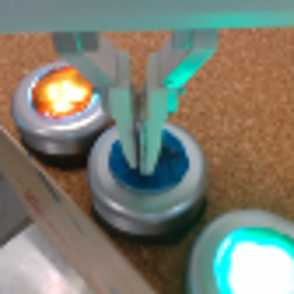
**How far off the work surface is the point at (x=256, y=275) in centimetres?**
4.0 centimetres

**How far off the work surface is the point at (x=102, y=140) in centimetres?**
3.9 centimetres

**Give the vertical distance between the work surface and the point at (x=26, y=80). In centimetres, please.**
3.9 centimetres

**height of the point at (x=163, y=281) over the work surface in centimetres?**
0.0 centimetres

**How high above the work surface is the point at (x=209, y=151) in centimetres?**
0.0 centimetres

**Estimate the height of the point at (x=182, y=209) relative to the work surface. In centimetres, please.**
3.2 centimetres

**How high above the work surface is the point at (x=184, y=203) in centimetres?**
3.4 centimetres

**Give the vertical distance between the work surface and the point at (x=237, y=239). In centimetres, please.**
4.1 centimetres

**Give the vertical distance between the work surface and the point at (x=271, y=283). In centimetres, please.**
4.0 centimetres

